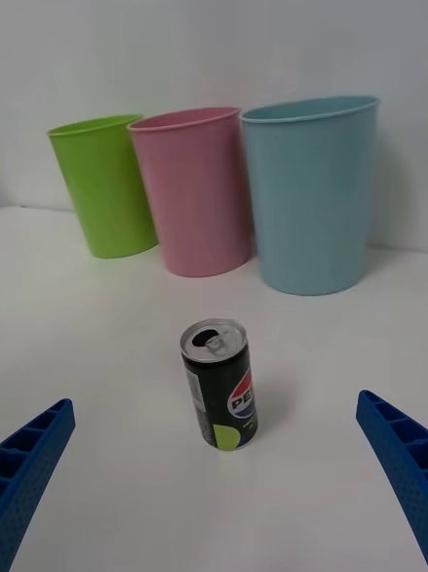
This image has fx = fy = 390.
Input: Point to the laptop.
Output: I don't see any laptop in this image.
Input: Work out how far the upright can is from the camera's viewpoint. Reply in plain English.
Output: Approximately 0.283 meters.
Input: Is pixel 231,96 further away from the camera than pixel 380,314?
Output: Yes
